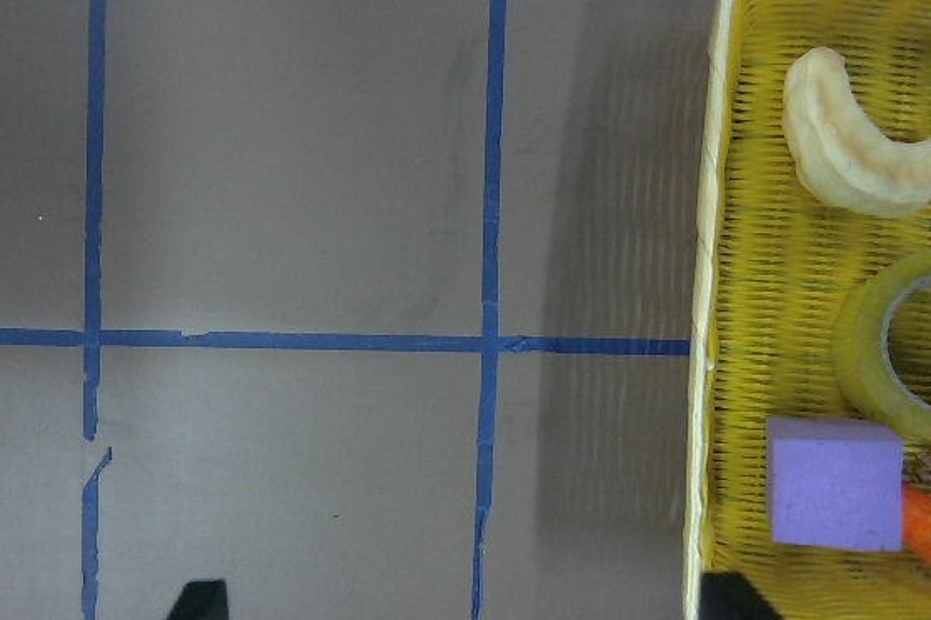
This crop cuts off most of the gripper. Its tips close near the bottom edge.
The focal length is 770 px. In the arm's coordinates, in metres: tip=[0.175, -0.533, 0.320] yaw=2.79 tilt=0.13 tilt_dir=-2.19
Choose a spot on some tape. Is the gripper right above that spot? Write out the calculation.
Tape: pixel (866, 375)
Going straight down, the gripper lands at: (409, 421)
Gap right in the image ≈ 0.251 m
Gap up in the image ≈ 0.025 m
Image right, in the arm's axes = (cos(yaw), sin(yaw)) = (cos(2.79), sin(2.79)) = (-0.939, 0.344)
Image up, in the arm's axes = (-sin(yaw), cos(yaw)) = (-0.344, -0.939)
Move = gap right × image right + gap up × image up = 0.251 × (-0.939, 0.344) + 0.025 × (-0.344, -0.939) = (-0.244, 0.063) m
Target = tip + move = (0.175, -0.533) + (-0.244, 0.063) = (-0.069, -0.470) m
Distance to move = √((-0.244)² + 0.063²) = 0.252 m
Lined up (within 0.02 m)? 0.252 ≥ 0.02, so no
